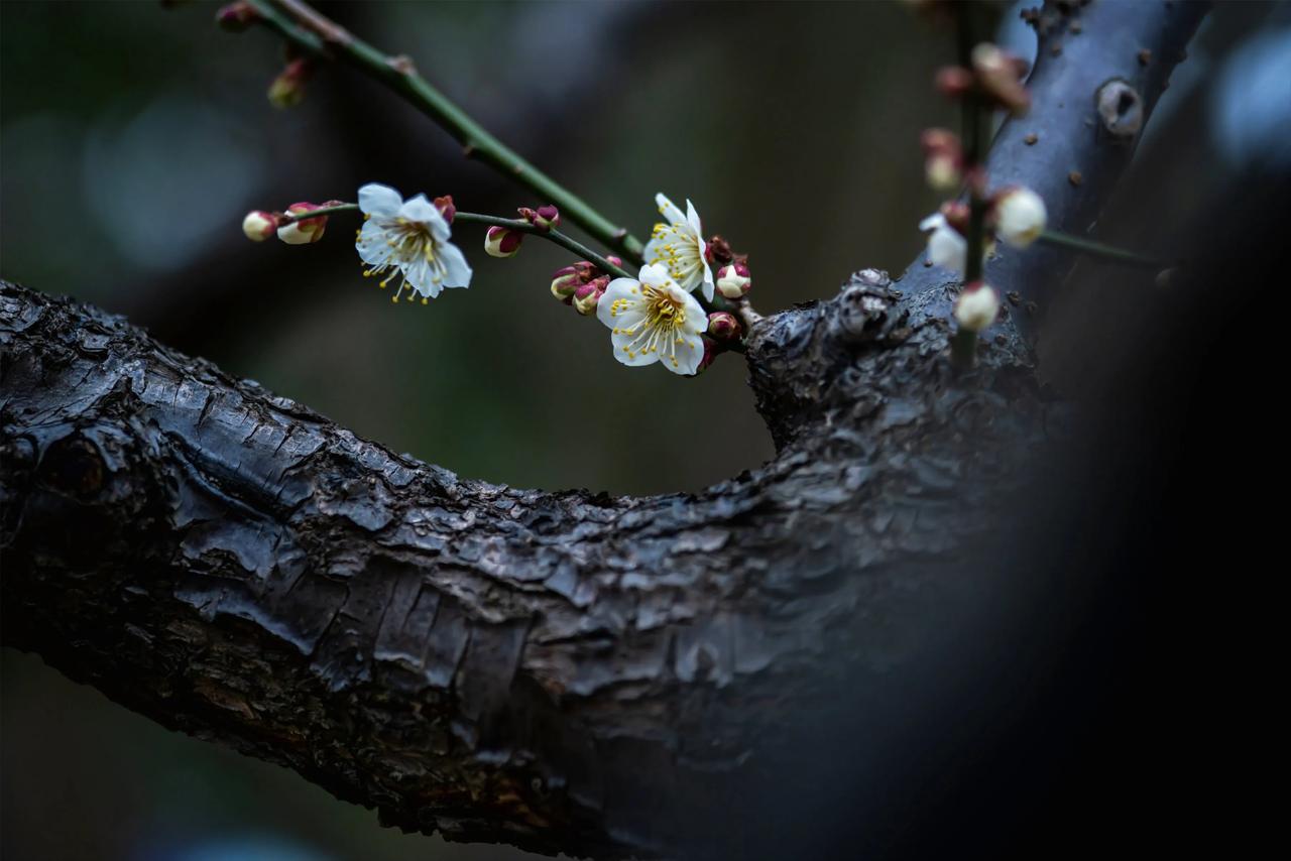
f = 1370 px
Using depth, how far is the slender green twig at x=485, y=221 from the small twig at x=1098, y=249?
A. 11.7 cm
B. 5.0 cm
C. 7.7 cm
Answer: A.
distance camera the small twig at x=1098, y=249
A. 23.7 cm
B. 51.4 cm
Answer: A.
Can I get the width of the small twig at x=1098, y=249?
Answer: 0.2 cm
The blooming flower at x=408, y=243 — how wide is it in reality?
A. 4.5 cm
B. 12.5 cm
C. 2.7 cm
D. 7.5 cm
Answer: C.
